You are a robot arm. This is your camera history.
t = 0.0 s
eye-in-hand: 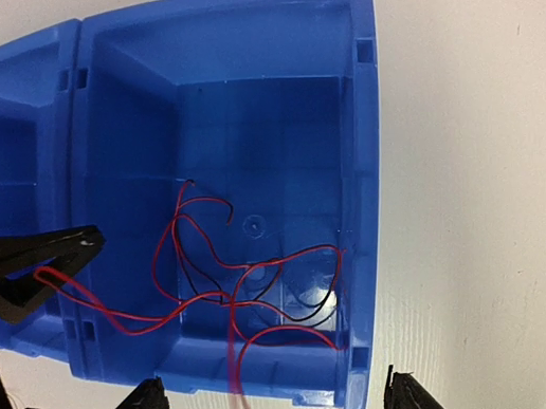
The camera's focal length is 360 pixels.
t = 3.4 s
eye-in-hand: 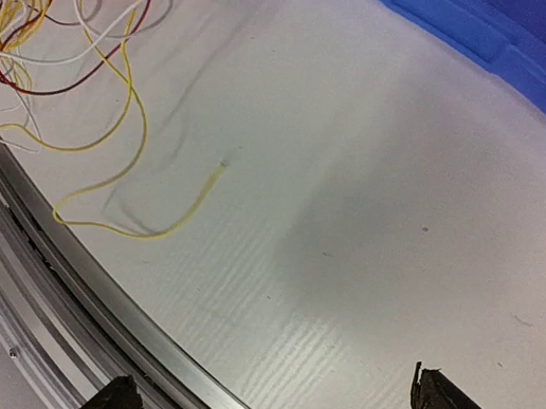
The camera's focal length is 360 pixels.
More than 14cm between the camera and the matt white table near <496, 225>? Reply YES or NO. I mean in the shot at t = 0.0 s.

YES

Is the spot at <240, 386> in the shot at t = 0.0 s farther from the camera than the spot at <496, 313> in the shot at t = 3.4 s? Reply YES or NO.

YES

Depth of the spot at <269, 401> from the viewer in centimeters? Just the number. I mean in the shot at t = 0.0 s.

27.5

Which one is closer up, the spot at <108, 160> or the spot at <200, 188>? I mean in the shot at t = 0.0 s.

spot at <108, 160>

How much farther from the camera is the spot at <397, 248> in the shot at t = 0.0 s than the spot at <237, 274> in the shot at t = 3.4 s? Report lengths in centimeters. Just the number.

3.9

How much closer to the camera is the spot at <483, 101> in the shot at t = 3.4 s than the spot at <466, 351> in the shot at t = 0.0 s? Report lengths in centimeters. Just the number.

6.7

